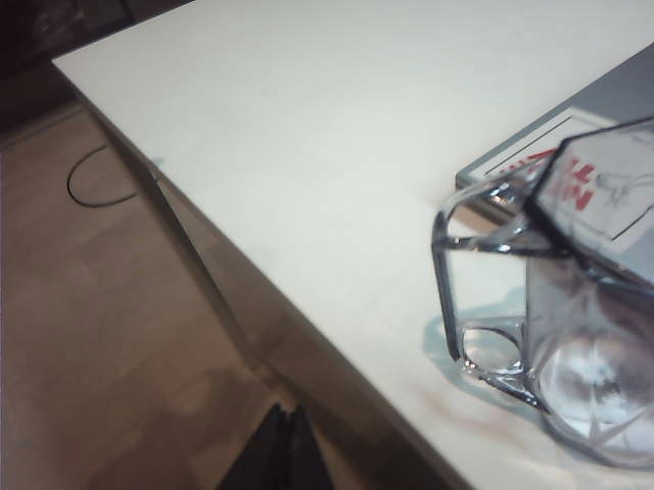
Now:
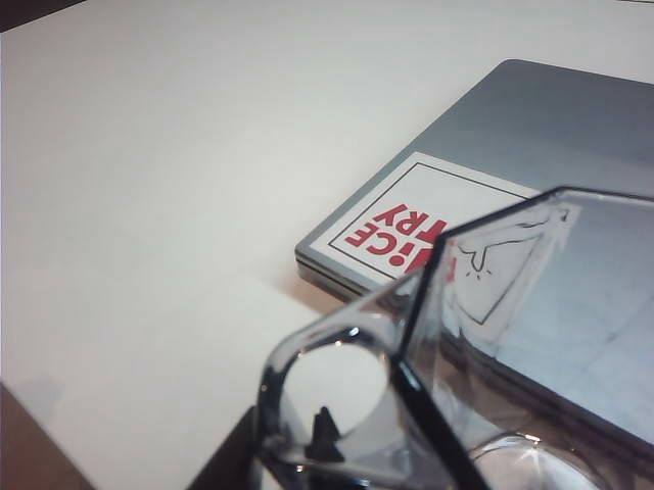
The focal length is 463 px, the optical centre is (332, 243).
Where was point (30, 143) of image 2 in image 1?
[235, 84]
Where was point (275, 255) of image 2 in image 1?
[434, 183]
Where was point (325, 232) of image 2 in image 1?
[481, 165]
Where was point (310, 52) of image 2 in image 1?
[472, 17]
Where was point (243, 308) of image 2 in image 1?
[407, 218]
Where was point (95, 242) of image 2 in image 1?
[292, 161]
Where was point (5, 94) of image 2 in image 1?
[210, 44]
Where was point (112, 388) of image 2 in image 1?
[311, 258]
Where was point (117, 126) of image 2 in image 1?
[302, 75]
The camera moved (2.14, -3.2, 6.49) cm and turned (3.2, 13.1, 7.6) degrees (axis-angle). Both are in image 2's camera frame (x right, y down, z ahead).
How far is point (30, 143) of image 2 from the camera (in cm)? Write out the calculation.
Match in image 1: (235, 84)
Lens distortion: small
With the camera's turn undone = (235, 84) rotated by (-3.2, -13.1, -7.6) degrees = (99, 123)
Parallax in x = 99 - 30 = 69 px
Pixels from centre = 99 - 332 = -233 px
Depth = (focal length × move right - pixels from centre × move ahead) / parallax = (463 × 2.14 - (-233) × 6.49) / 69 = (990.82 - (-1512.17)) / 69 = 2502.99 / 69 = 36.3 cm
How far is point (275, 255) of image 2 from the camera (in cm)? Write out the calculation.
Match in image 1: (434, 183)
Lens distortion: small
With the camera's turn undone = (434, 183) rotated by (-3.2, -13.1, -7.6) degrees = (320, 205)
Parallax in y = 205 - 255 = -50 px
Pixels from centre = 205 - 243 = -38 px
Depth = (focal length × move down - pixels from centre × move ahead) / parallax = (463 × (-3.2) - (-38) × 6.49) / (-50) = (-1481.6 - (-246.62)) / (-50) = -1234.98 / (-50) = 24.7 cm
